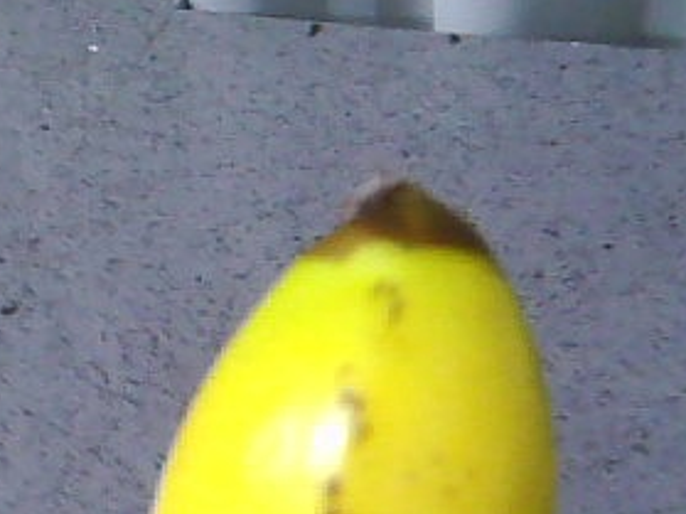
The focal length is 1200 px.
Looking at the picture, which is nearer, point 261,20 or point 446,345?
point 446,345

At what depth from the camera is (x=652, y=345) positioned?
397 millimetres

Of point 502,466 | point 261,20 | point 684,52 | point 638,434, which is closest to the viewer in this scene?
point 502,466

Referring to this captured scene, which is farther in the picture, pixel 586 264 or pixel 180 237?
pixel 180 237

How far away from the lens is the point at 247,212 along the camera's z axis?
1.528 ft

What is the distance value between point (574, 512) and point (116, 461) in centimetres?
14.5

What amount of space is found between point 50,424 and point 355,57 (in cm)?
21.9

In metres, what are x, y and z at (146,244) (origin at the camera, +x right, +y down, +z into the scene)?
(-0.076, -0.005, 0.460)

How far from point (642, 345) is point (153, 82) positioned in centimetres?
25.2

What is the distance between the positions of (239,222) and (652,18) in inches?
8.02

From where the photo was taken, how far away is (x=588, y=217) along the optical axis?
44.2 cm

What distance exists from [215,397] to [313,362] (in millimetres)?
11

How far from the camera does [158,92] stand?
1.739 ft

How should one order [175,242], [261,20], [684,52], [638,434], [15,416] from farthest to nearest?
[261,20] → [684,52] → [175,242] → [15,416] → [638,434]

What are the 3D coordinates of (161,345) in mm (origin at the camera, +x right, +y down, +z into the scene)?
(-64, 31, 421)

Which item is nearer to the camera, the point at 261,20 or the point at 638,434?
the point at 638,434

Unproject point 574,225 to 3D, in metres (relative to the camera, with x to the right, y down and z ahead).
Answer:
(0.083, -0.011, 0.441)

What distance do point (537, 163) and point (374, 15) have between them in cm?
14.4

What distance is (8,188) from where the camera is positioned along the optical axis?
19.50 inches

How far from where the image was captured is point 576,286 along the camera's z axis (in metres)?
0.419

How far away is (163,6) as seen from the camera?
57.9cm

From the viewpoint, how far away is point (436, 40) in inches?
20.93

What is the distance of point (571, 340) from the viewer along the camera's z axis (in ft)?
1.320
